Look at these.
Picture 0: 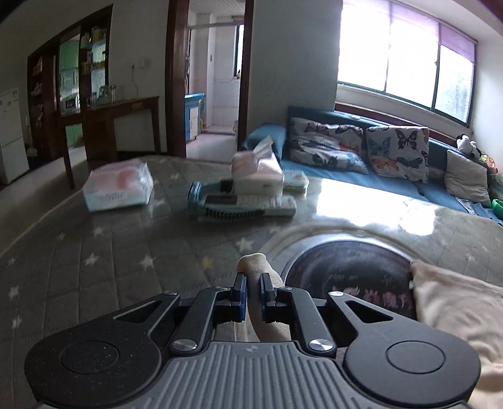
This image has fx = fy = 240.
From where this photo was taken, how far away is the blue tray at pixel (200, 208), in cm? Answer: about 35 cm
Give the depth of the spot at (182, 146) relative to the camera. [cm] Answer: about 246 cm
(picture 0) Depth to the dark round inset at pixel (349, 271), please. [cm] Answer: about 29 cm
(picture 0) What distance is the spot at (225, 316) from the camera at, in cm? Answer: about 10 cm
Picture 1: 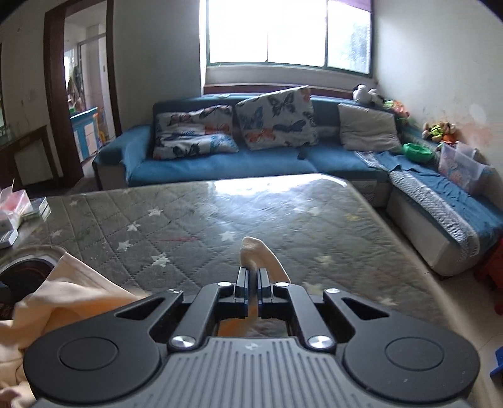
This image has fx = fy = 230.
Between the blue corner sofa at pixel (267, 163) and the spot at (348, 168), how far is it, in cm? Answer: about 52 cm
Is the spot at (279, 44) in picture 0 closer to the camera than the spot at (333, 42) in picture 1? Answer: yes
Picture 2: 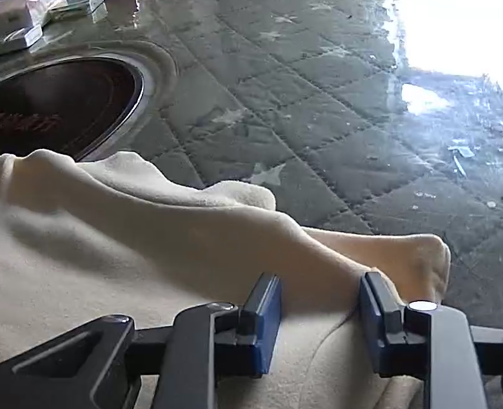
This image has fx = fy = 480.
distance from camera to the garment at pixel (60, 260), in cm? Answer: about 20 cm
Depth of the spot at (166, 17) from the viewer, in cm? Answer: about 51 cm
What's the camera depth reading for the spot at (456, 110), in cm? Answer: about 28 cm
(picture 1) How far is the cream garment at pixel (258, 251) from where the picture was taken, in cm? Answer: about 15 cm
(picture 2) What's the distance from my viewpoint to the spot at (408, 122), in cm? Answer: about 28 cm
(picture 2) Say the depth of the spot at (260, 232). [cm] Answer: about 16 cm
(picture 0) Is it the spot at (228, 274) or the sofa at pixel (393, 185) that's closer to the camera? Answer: the spot at (228, 274)
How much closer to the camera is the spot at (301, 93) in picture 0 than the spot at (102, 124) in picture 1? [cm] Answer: 144 cm
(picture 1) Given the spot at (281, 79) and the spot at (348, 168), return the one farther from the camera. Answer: the spot at (281, 79)
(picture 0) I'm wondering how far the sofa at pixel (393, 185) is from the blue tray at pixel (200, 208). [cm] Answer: about 155 cm
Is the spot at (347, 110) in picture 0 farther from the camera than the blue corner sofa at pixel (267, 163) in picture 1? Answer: yes
